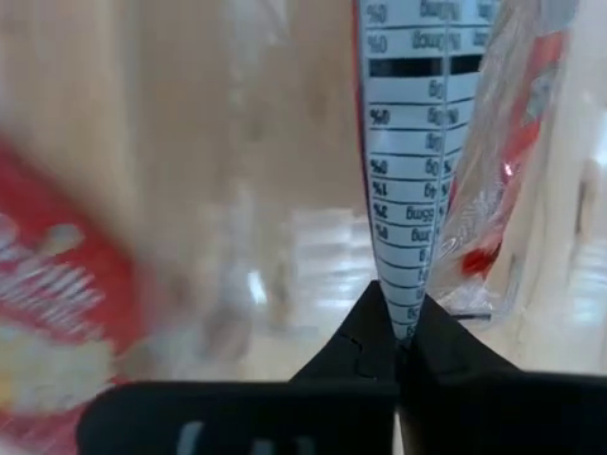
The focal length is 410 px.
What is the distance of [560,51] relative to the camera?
0.549 ft

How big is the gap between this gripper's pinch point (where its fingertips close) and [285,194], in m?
0.074

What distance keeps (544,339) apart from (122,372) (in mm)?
196

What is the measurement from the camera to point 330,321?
18.2 centimetres

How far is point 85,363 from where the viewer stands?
16.4 cm

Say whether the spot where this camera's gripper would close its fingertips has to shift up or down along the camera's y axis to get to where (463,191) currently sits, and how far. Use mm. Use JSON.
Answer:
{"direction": "up", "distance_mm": 33}

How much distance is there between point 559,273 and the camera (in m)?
0.190

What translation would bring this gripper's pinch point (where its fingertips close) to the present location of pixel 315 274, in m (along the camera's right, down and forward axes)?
(-0.015, 0.001, 0.069)

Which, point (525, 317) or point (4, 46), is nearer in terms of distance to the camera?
point (4, 46)

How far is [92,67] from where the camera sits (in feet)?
0.500

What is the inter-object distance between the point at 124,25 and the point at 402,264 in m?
0.136

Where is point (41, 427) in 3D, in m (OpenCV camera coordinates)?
(-0.101, 0.078, 0.167)

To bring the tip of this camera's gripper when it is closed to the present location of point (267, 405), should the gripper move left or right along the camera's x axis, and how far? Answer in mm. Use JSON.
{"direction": "left", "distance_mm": 23}

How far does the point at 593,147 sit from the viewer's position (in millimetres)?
178

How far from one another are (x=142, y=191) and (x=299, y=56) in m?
0.079

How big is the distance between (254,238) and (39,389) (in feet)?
0.323

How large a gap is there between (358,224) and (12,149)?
0.429ft

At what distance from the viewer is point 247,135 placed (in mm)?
162

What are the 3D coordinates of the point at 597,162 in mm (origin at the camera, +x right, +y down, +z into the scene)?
(138, -31, 180)

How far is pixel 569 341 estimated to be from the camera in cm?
19.8

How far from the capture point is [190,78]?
0.156m

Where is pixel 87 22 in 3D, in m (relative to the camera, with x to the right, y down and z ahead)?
(-0.075, -0.072, 0.149)

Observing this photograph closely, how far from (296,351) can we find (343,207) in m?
0.068
